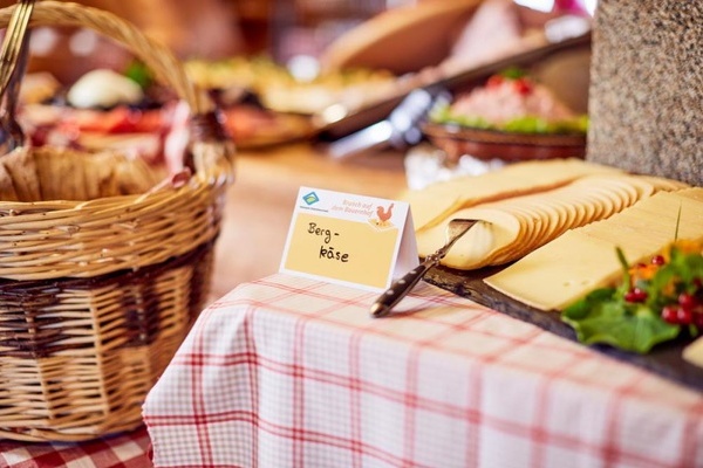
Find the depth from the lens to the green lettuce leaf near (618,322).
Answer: The green lettuce leaf near (618,322) lies at roughly 96 centimetres from the camera.
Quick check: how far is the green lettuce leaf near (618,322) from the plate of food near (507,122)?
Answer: The direct distance between the green lettuce leaf near (618,322) and the plate of food near (507,122) works out to 77 centimetres.
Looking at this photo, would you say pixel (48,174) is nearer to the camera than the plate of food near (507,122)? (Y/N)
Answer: Y
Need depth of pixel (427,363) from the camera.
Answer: In this image, the depth of pixel (427,363) is roughly 95 centimetres.
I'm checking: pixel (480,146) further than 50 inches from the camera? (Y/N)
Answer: Y
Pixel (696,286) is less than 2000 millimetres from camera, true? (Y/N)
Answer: Y
